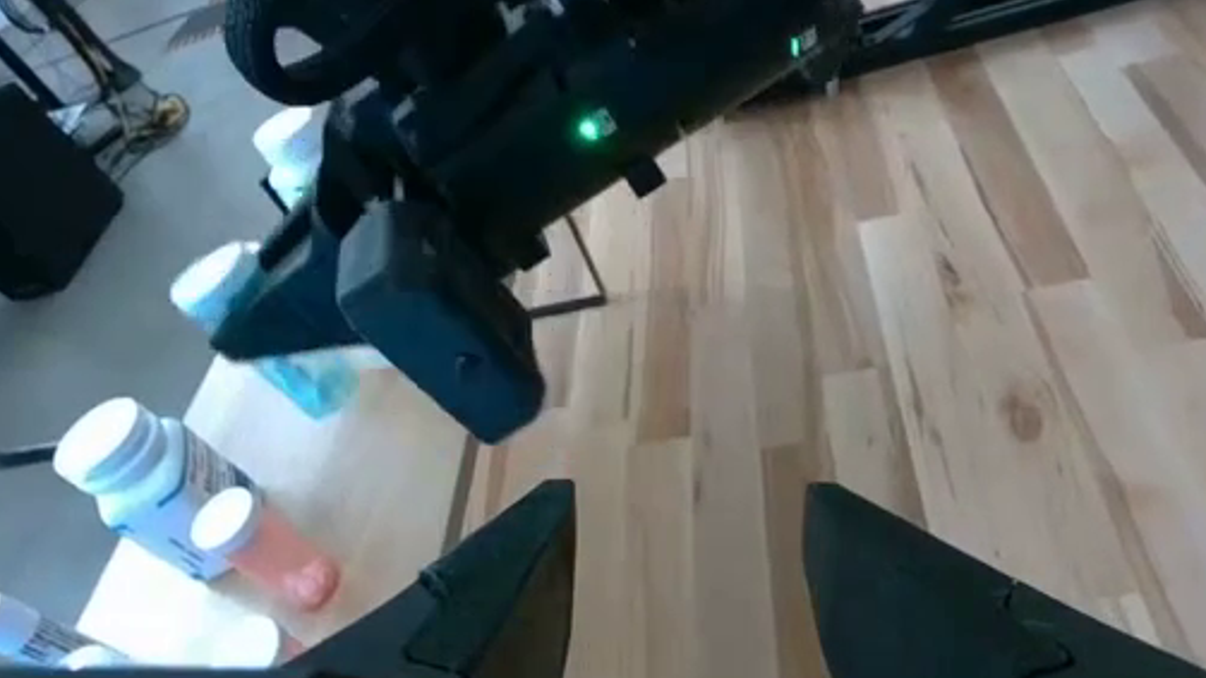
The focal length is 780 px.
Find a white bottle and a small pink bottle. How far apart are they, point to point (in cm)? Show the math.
White bottle: pixel (135, 461), depth ≈ 31.5 cm
Small pink bottle: pixel (240, 530), depth ≈ 29.0 cm
Offset across the image ≈ 6.1 cm
Depth offset = 31.5 − 29.0 = 2.5 cm
Distance = √(offset across the image² + depth offset²) = √(6.1² + 2.5²) = 6.6 cm
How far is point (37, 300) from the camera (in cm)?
283.3
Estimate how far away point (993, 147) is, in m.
0.59
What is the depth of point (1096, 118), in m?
0.58
